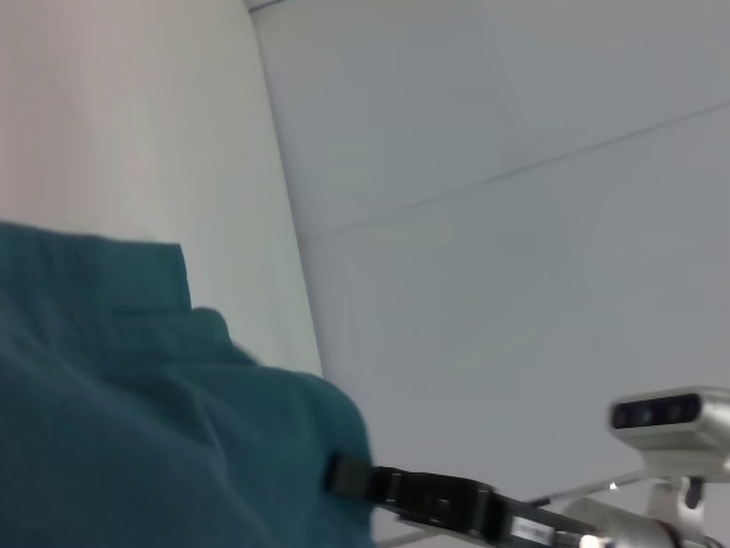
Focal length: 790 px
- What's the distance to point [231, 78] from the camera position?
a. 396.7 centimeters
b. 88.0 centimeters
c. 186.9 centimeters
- b.
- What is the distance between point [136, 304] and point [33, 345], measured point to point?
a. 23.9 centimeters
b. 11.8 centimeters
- b.
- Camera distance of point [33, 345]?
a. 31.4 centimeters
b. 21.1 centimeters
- a.
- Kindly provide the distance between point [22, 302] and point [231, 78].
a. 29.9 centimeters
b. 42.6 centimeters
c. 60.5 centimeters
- c.
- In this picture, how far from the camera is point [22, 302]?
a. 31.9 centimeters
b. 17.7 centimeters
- a.
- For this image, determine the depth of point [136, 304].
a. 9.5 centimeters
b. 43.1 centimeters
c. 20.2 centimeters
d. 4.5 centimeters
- b.
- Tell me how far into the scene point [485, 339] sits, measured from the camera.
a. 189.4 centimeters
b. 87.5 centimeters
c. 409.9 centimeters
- b.
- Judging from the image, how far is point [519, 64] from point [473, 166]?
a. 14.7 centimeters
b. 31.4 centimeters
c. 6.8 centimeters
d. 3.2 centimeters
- a.
